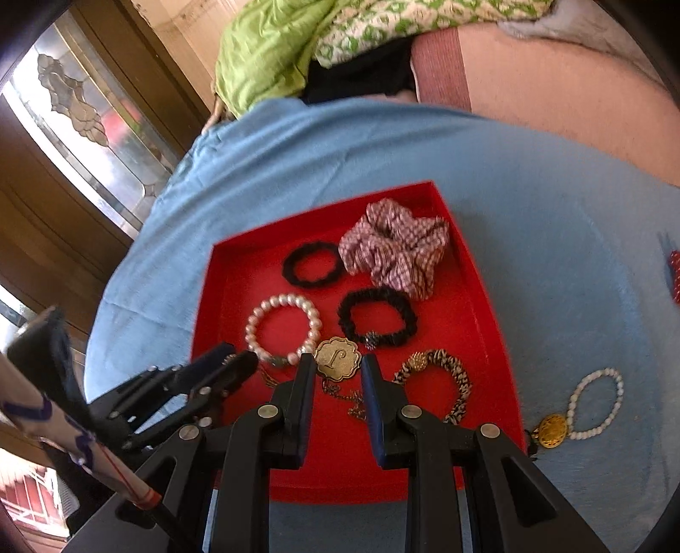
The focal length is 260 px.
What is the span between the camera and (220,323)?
0.804ft

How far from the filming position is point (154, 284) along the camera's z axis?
1.072 ft

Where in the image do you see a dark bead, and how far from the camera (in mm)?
[376, 323], 199 mm

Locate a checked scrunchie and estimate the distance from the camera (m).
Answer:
(395, 247), 0.192 m

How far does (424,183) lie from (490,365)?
0.537ft

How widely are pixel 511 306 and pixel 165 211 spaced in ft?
1.90

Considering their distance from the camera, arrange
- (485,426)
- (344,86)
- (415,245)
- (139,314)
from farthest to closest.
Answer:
(344,86), (139,314), (415,245), (485,426)

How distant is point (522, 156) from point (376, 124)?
229mm

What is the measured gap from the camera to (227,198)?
0.34 m

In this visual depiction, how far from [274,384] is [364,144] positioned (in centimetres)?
32.5

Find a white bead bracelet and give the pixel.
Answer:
(595,404)

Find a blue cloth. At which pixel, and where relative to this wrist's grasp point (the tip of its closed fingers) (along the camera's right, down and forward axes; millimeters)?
[553, 213], offset (224, -119, 60)

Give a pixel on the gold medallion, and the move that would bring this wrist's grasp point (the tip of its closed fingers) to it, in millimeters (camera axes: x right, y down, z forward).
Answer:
(338, 360), offset (0, -6, -10)

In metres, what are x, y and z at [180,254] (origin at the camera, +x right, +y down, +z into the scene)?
(-0.227, -0.057, 0.333)

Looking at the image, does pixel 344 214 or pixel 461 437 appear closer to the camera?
pixel 461 437

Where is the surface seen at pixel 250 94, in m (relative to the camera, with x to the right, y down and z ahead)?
(-0.183, -0.431, 0.424)

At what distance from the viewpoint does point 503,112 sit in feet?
0.95

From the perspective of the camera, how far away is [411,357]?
6.64 inches

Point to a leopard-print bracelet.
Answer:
[451, 383]

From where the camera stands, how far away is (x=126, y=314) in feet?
1.05

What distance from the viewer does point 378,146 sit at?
318 millimetres

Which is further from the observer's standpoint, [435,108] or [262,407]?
[435,108]

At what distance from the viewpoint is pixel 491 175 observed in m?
0.24
